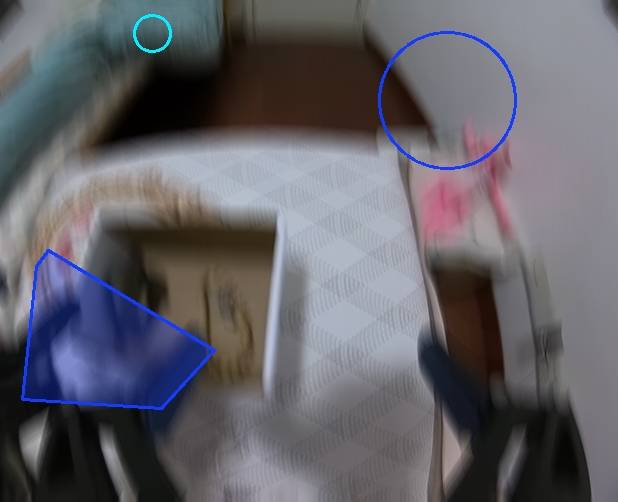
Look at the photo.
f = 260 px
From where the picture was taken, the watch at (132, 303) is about twenty-two centimetres away.
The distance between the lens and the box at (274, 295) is seventeen centimetres.
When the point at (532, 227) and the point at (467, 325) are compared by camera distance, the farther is the point at (467, 325).
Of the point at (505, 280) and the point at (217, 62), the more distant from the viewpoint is the point at (217, 62).
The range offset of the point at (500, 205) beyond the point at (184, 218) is thirty-six centimetres.
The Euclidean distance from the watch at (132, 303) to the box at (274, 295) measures seventeen centimetres.
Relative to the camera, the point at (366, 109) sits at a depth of one hundred six centimetres.
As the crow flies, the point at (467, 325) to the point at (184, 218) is eighty centimetres.
